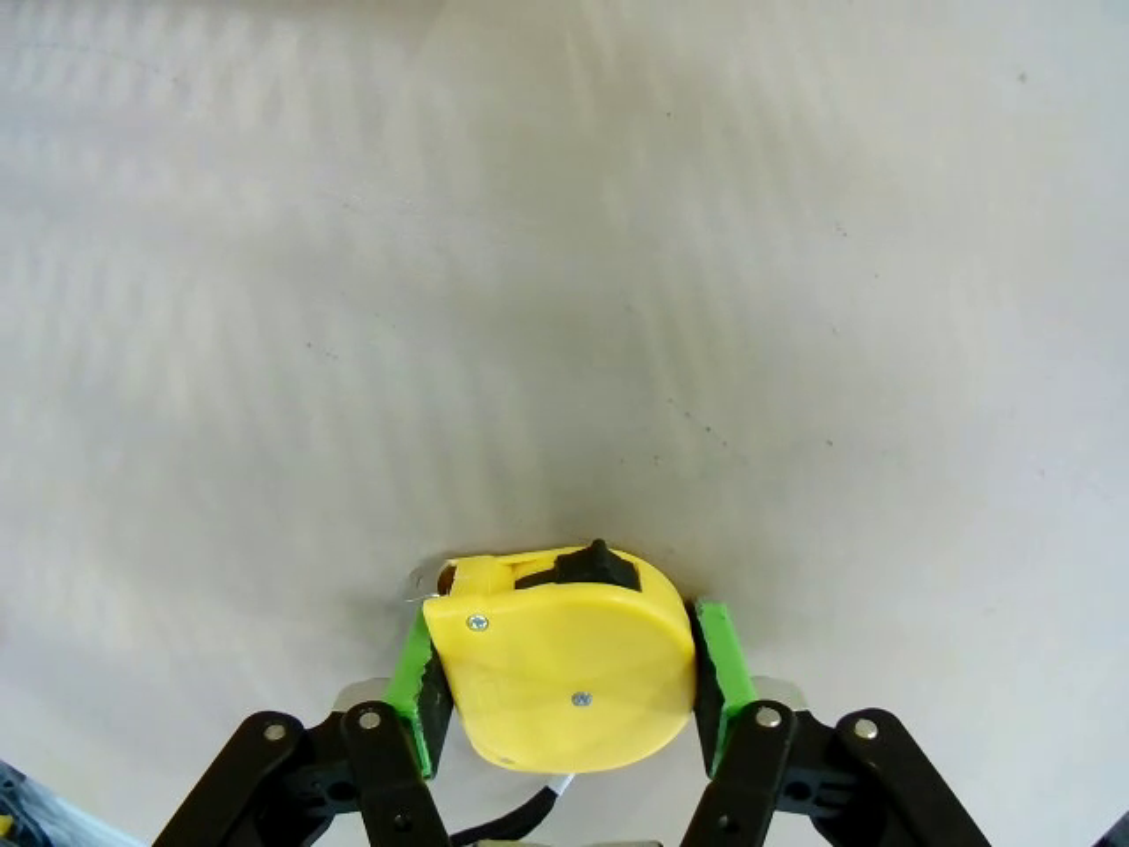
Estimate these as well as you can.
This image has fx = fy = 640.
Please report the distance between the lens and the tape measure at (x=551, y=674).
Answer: The distance between the lens and the tape measure at (x=551, y=674) is 4.8 in.
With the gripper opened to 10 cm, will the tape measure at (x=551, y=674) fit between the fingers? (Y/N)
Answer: Y.
